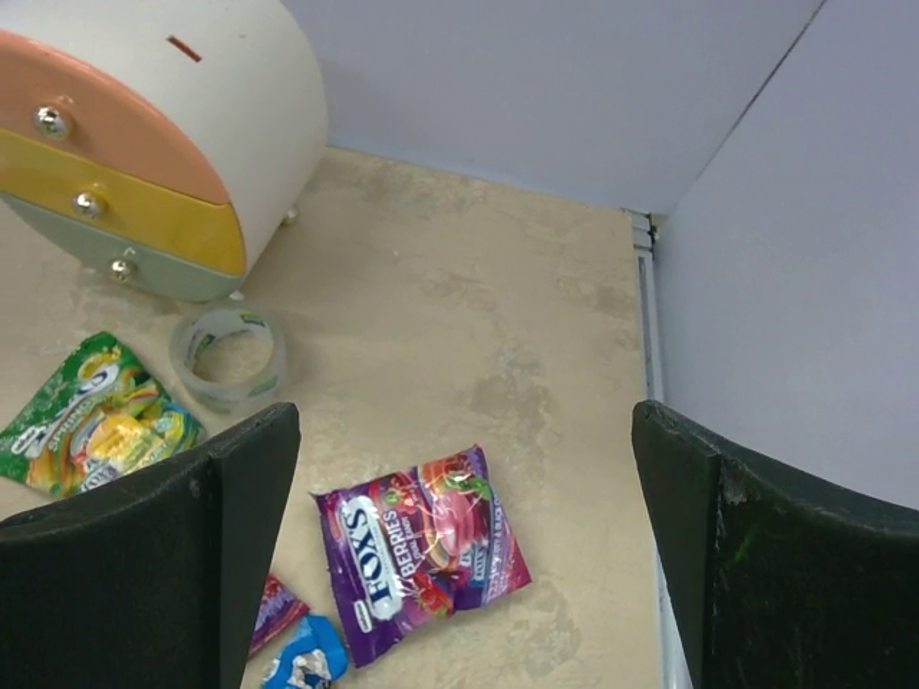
<question>Find the distance between the green snack packet seen at 104,419 and the camera.</question>
<answer>433 mm</answer>
<question>Is the purple packet seen at 422,549's width under 70 mm? Write 1 for yes and 0 for no.</question>
<answer>0</answer>
